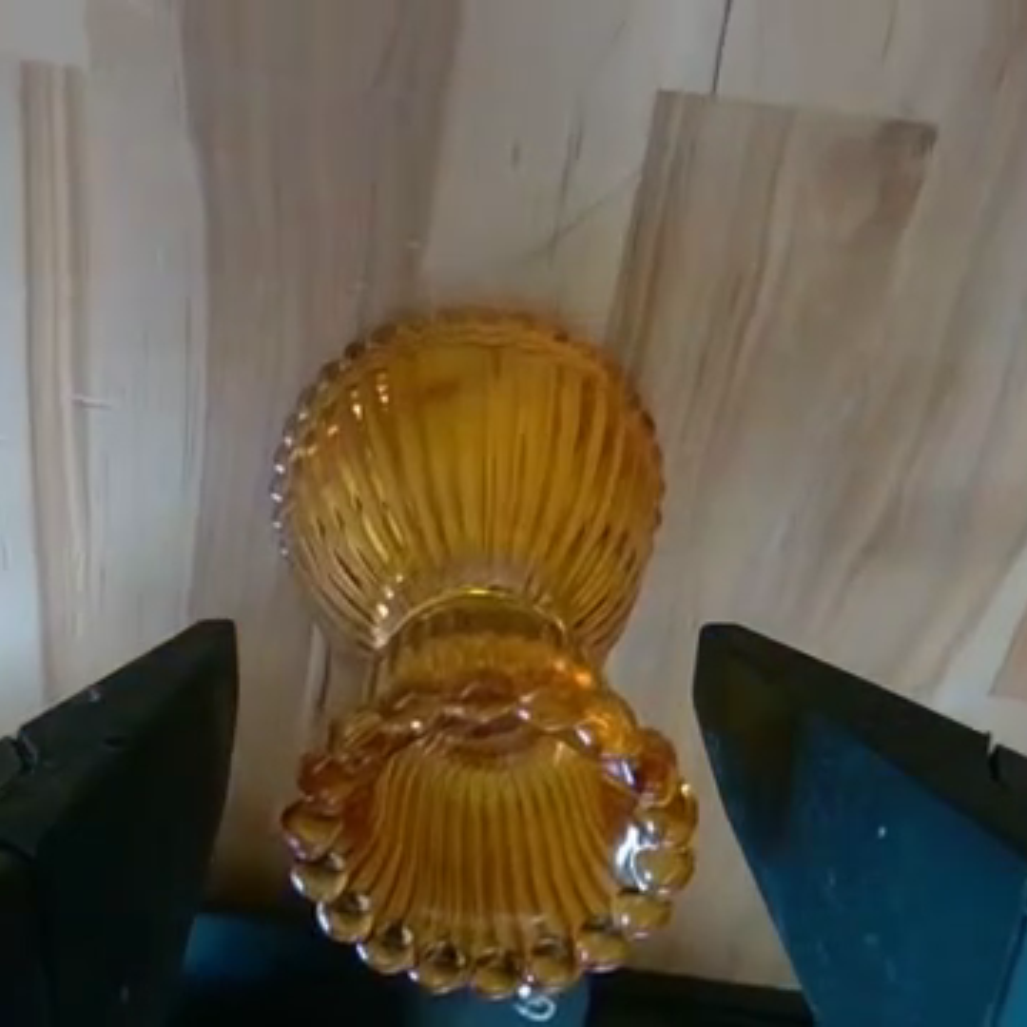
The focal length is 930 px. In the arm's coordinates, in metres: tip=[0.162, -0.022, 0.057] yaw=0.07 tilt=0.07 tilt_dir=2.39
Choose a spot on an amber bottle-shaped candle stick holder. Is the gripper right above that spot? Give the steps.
Amber bottle-shaped candle stick holder: pixel (466, 514)
Where the gripper would land: (471, 682)
Gap right in the picture: about 0.000 m
Gap up in the picture: about 0.013 m
Picture right, in the arm's axes = (cos(yaw), sin(yaw)) = (cos(0.07), sin(0.07)) = (0.998, 0.070)
Picture up, in the arm's axes = (-sin(yaw), cos(yaw)) = (-0.070, 0.998)
Move = gap right * picture right + gap up * picture up = 0.000 * (0.998, 0.070) + 0.013 * (-0.070, 0.998) = (-0.001, 0.013) m
New position = tip + move = (0.162, -0.022) + (-0.001, 0.013) = (0.161, -0.009) m
Length of the move = sqrt((-0.001)^2 + 0.013^2) = 0.013 m
Lined up (within 0.02 m)? 0.013 < 0.02, so yes
